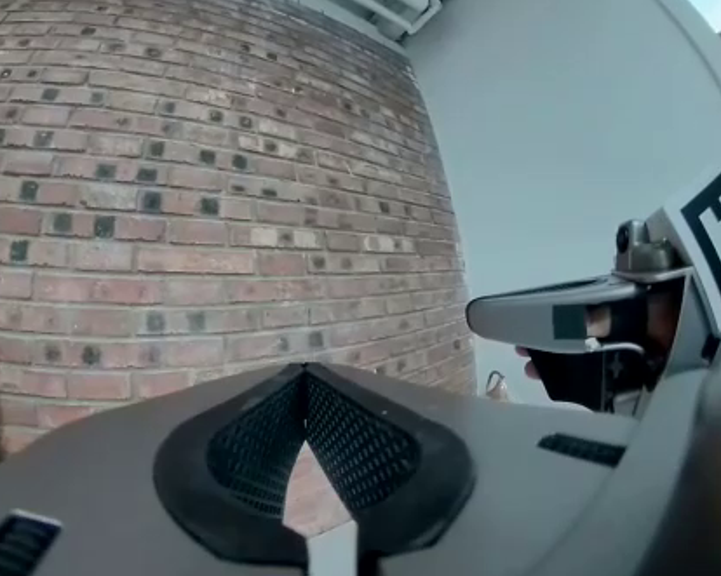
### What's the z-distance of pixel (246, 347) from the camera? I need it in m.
0.494

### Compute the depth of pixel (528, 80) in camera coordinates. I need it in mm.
774

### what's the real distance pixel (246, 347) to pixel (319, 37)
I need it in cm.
110.6

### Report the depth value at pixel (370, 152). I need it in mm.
791

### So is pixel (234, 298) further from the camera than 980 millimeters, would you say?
No

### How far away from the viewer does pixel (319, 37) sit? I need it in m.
0.725

